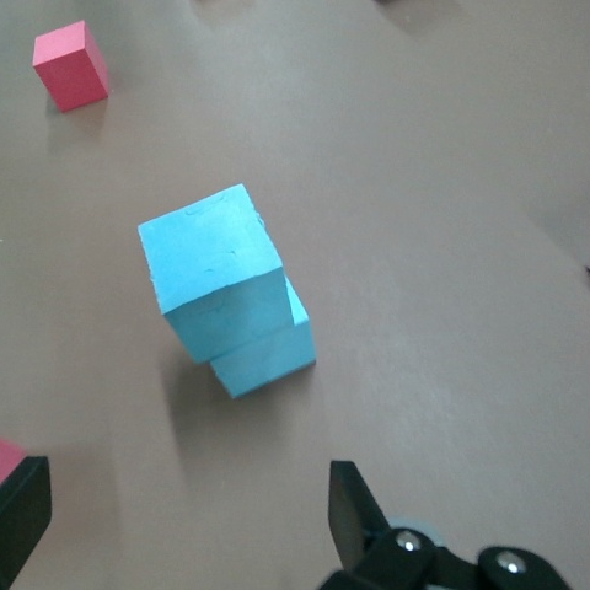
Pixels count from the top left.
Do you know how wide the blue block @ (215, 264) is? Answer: 5.9 cm
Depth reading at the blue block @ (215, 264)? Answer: 22.5 cm
